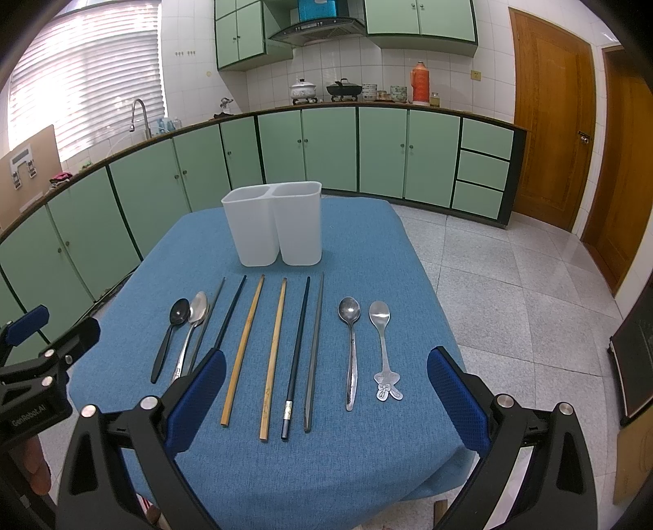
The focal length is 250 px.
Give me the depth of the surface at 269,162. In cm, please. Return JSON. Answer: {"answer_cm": 208}
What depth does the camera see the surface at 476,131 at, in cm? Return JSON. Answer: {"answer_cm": 120}
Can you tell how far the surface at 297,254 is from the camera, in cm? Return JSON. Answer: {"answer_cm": 39}
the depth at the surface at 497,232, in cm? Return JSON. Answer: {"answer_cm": 148}
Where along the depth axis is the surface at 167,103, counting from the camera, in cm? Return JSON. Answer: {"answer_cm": 143}
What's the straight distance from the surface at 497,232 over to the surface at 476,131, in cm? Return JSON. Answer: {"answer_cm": 73}
